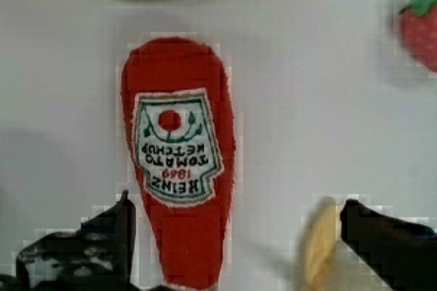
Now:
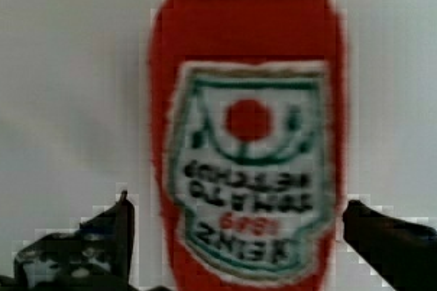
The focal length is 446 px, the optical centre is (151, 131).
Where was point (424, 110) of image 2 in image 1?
[333, 101]
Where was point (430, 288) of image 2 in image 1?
on the gripper
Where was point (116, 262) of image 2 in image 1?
on the gripper
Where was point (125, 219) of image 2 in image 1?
on the gripper
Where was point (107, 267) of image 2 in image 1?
on the gripper
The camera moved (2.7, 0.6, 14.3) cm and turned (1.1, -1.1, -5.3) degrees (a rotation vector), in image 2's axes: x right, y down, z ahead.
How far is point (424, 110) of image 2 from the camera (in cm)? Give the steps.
Same point in image 1: (333, 101)
Lens distortion: small
With the camera's turn undone = (333, 101) rotated by (-1.1, 1.1, 5.3) degrees = (345, 127)
Parallax in x = 345 - 424 = -79 px
Pixels from centre = 345 - 151 = 194 px
Depth = (focal length * move right - pixels from centre * move ahead) / parallax = (446 * 2.7 - 194 * 14.3) / (-79) = (1204.2 - 2774.2) / (-79) = -1570 / (-79) = 19.9 cm
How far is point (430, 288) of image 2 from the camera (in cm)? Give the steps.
Same point in image 1: it moves with the camera, so can't triangulate
Estimated depth ≈ 12.0 cm
